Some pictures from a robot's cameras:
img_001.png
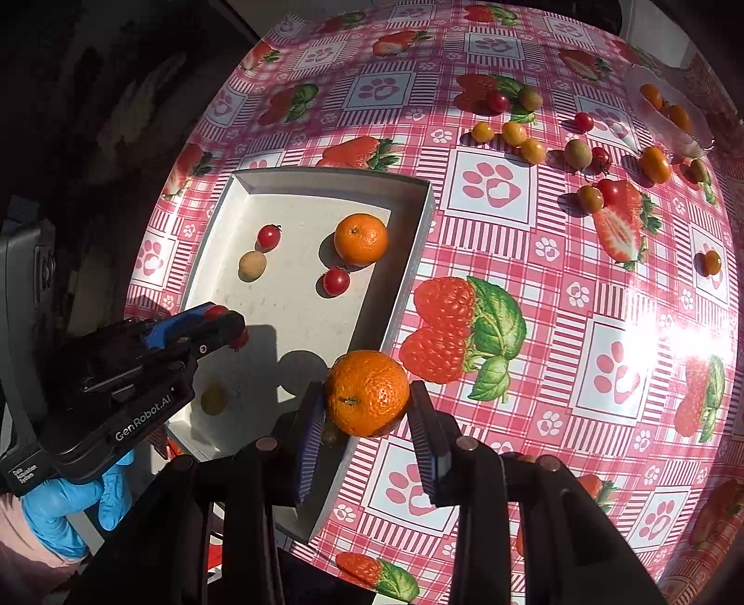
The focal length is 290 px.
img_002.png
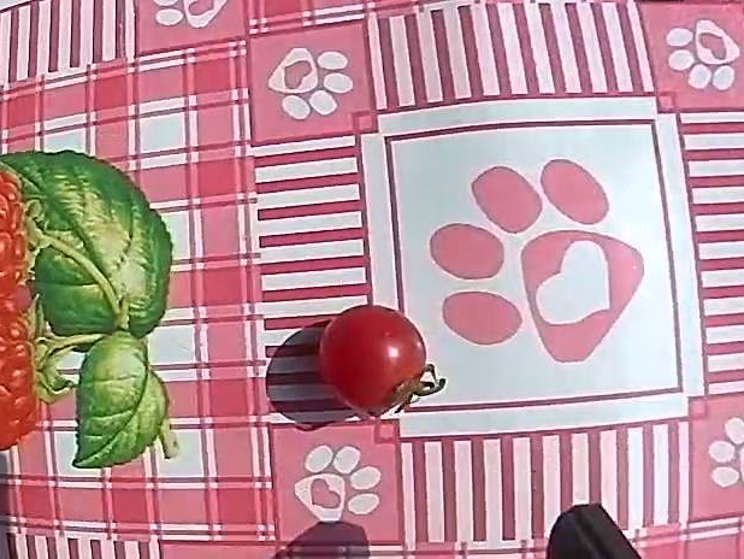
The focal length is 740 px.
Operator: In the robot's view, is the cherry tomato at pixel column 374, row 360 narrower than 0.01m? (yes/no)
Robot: No.
